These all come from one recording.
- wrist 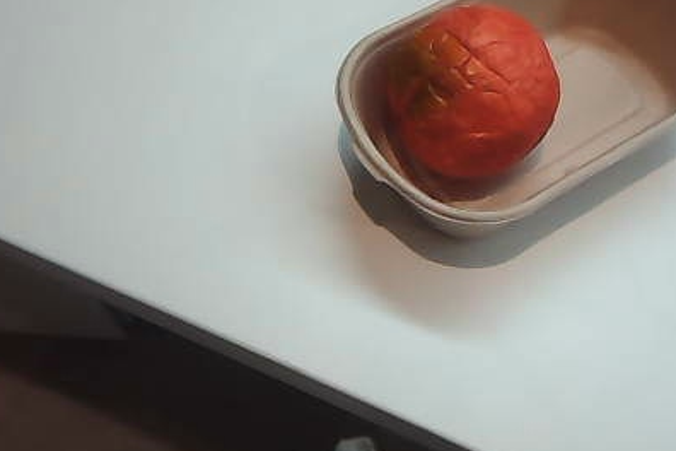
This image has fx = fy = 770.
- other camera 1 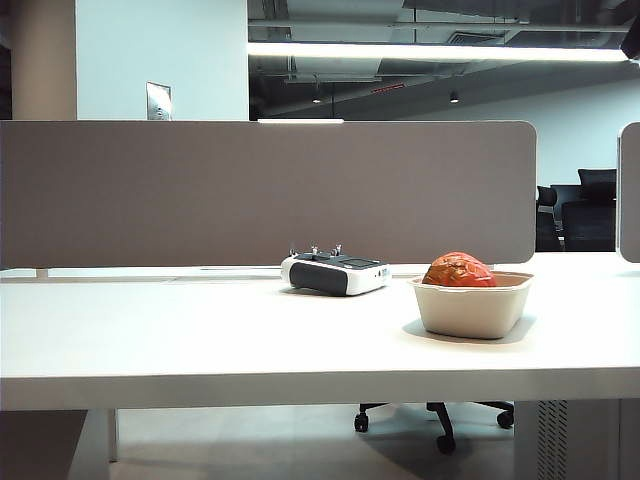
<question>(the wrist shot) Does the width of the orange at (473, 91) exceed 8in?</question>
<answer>Nope.</answer>
